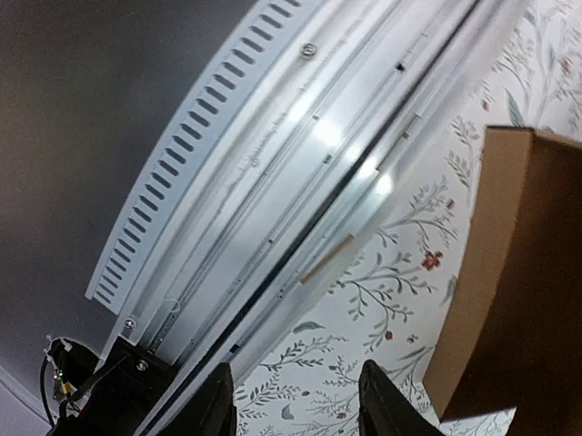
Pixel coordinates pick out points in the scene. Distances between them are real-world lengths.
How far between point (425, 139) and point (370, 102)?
5.4 centimetres

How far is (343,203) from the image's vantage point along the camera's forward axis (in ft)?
0.769

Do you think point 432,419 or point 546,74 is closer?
point 546,74

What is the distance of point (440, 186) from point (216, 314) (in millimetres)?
212

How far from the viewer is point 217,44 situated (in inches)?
7.64

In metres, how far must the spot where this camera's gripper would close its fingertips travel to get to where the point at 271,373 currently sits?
0.204

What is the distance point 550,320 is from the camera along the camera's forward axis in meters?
0.262

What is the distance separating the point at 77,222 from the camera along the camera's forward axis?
0.228 m

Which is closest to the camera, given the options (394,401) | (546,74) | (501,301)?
(394,401)

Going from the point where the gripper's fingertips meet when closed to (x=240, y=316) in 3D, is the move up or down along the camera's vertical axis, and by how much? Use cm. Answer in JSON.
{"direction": "down", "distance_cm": 3.7}

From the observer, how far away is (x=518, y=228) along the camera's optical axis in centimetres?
23.2

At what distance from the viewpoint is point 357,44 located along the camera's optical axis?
0.195 m

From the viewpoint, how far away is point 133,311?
0.250 metres

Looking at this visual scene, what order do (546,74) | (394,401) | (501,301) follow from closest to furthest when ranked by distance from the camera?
(394,401) → (546,74) → (501,301)

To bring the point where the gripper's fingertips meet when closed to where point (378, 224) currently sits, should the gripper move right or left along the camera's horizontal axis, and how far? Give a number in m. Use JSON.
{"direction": "right", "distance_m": 0.065}

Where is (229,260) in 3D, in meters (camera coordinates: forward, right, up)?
(0.238, -0.049, -0.035)

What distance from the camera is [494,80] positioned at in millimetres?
201

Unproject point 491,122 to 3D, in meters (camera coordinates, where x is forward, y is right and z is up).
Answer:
(0.210, 0.163, 0.077)

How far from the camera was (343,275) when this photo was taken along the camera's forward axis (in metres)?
0.243

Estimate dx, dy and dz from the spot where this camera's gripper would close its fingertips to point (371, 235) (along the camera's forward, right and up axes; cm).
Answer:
(14.1, 6.0, 3.8)

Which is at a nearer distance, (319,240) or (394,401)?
(394,401)

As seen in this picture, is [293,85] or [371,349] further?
[371,349]

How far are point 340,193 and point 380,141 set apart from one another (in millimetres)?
50

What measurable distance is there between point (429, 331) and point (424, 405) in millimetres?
115

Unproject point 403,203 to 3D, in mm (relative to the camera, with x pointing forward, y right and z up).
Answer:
(228, 85, 10)

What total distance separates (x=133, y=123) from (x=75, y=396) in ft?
1.112

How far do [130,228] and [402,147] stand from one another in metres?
0.224
